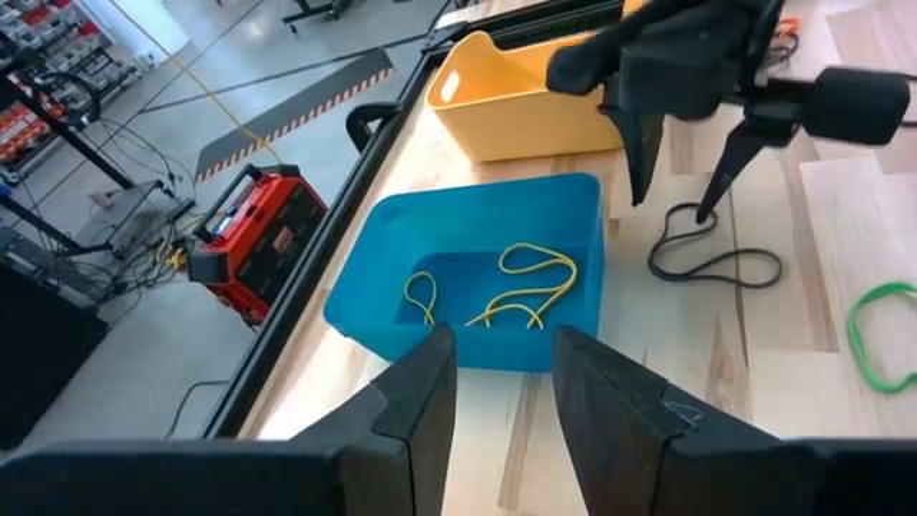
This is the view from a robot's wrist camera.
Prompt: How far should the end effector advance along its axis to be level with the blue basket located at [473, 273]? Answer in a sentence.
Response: The forward distance from the fingertips along the gripper's axis to the blue basket located at [473, 273] is 26.2 cm.

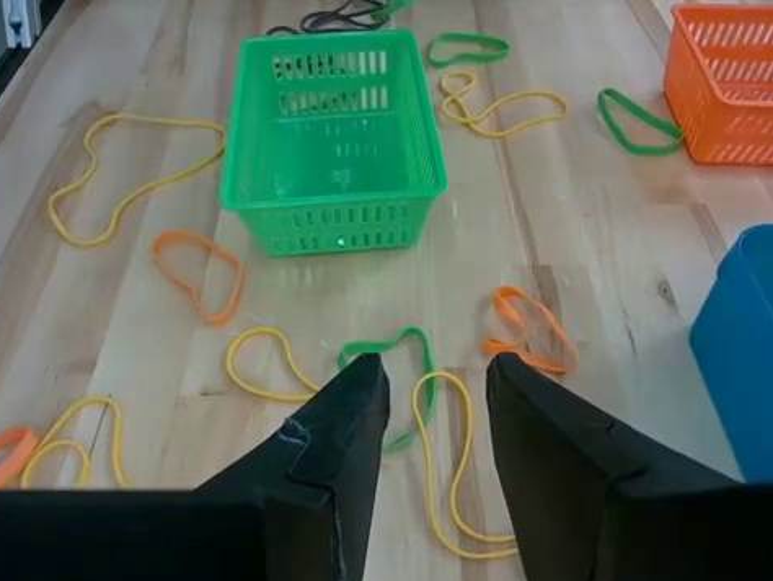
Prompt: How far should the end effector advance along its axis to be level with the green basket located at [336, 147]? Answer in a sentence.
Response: The forward distance from the fingertips along the gripper's axis to the green basket located at [336, 147] is 27.7 cm.

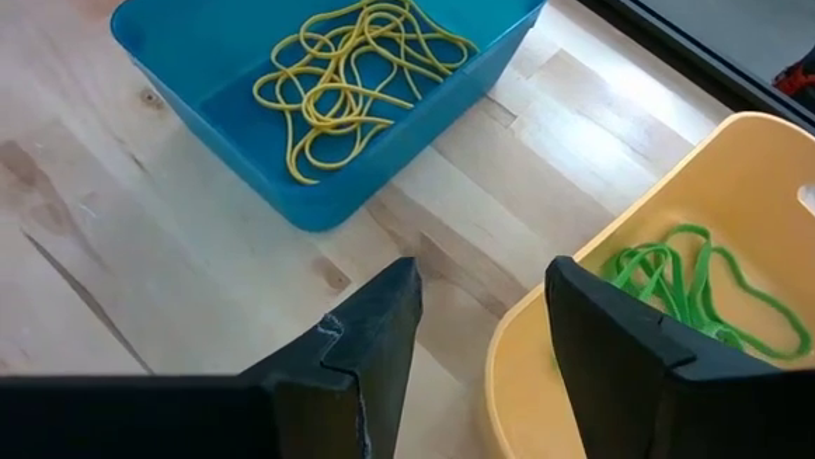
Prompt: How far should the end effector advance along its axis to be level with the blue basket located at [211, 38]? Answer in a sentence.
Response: The forward distance from the fingertips along the gripper's axis to the blue basket located at [211, 38] is 15.6 cm.

